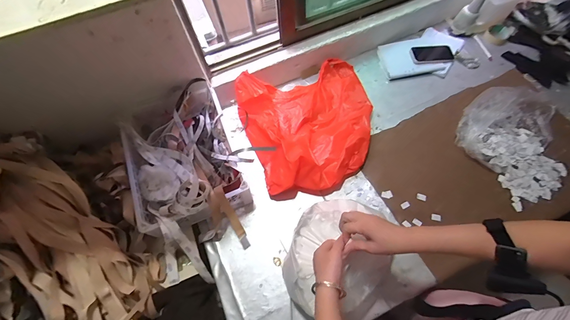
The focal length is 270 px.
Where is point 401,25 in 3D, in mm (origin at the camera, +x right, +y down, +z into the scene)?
(462, -533, 1055)

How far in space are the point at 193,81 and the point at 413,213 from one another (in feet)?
2.54

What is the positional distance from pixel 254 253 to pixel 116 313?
353 mm

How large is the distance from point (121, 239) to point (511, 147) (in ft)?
3.84

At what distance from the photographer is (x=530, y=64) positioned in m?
0.98

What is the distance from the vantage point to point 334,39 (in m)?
0.94

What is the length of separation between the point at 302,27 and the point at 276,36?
10.1 centimetres

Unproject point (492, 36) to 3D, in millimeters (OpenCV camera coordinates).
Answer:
(820, -488, 1054)

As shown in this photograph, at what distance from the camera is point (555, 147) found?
0.82m

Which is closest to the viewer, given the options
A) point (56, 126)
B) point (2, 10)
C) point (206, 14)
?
point (2, 10)

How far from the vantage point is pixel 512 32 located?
103.9 centimetres

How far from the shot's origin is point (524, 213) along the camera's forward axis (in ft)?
2.47

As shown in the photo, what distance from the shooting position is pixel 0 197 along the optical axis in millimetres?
560

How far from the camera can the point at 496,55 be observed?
0.99 metres

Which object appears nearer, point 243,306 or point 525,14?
point 243,306

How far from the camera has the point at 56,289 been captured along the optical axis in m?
0.57

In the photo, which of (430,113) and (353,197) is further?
(430,113)

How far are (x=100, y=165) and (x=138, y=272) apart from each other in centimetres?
35.8

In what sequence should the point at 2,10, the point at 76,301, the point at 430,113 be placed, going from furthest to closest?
1. the point at 430,113
2. the point at 76,301
3. the point at 2,10

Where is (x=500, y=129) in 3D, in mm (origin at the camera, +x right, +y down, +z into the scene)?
(693, -99, 855)

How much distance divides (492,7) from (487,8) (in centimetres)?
1.8

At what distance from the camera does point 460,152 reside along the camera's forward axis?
84.1 cm

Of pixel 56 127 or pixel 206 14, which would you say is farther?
pixel 206 14
